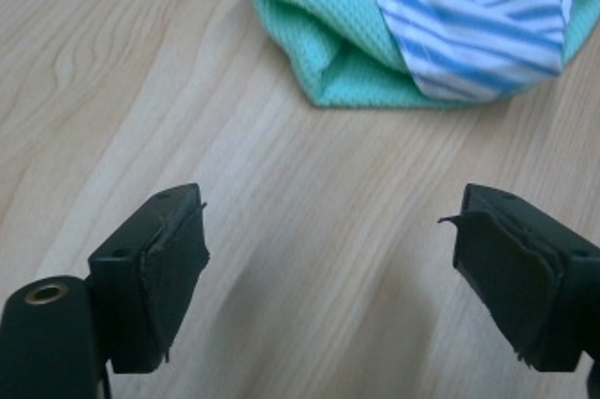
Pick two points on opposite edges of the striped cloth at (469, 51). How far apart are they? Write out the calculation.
Actual span ≈ 4.8 cm
Edges: (401, 51), (561, 51)
Span in pixels = 561 − 401 = 160 px
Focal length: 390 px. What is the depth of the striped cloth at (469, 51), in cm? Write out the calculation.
Distance = focal length × actual span ÷ span in pixels = 390 × 4.8 ÷ 160 = 11.7 cm
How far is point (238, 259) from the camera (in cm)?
12.1
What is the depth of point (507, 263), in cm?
8.0
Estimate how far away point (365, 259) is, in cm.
12.1
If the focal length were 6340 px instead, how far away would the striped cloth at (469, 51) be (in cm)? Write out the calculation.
Distance = focal length × actual span ÷ span in pixels = 6340 × 4.8 ÷ 160 = 190.2 cm
